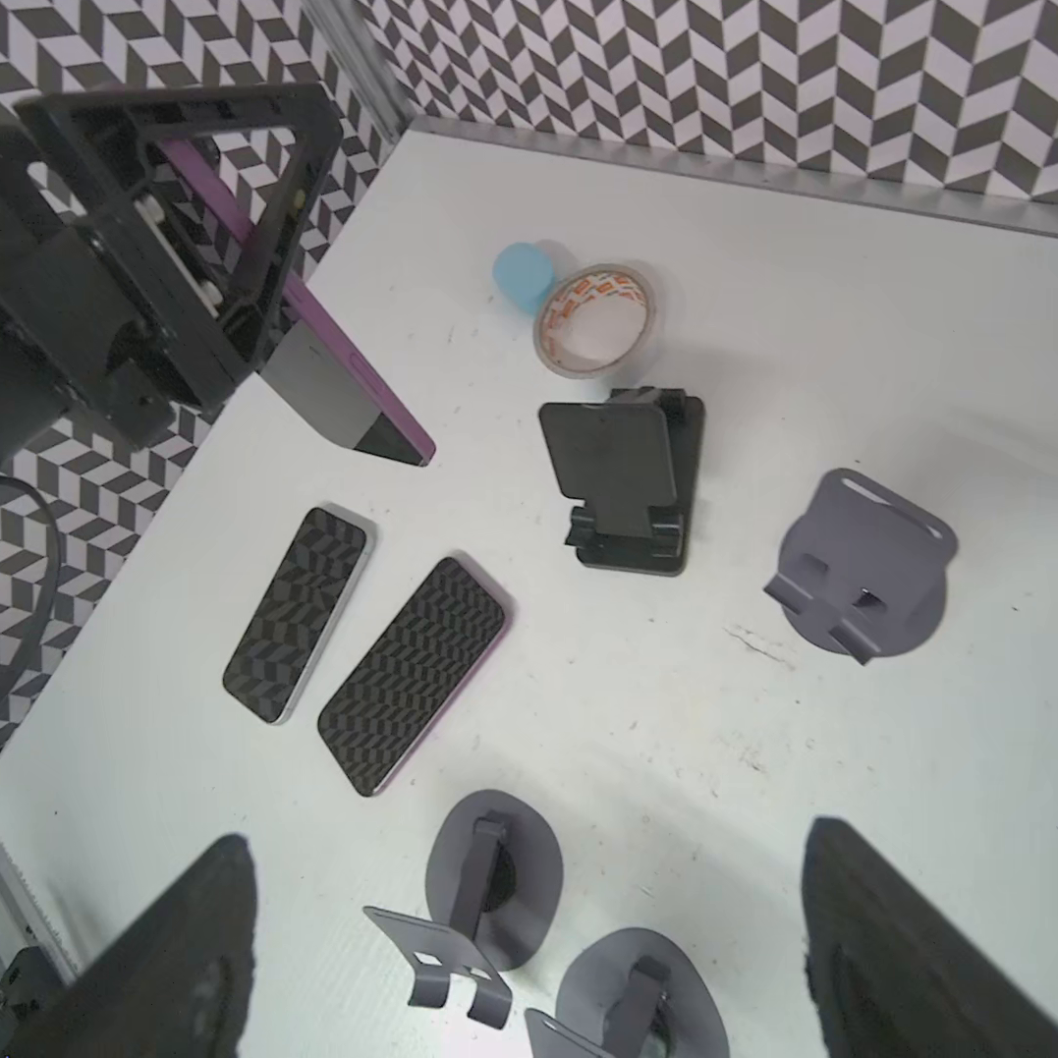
Okay, and how long is the phone seen at (383, 707)? (in cm) No need to be exact. Just the number. Answer: 15
Seen from the camera, which is farther off, the phone seen at (383, 707) or the black stand seen at (626, 446)? Answer: phone
Teleop here, how wide is the phone seen at (383, 707) so I can set the jaws? (in cm) No need to be exact. Just the number. Answer: 7
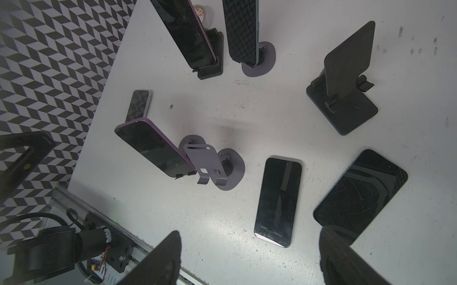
Seen from the camera, which is farther off, the black phone seen at (273, 227) or the purple-edged phone seen at (138, 132)? Answer: black phone
Teleop here, how wide is the black phone seen at (273, 227) so I can set the jaws? (in cm) No need to be exact. Just the number. Answer: 7
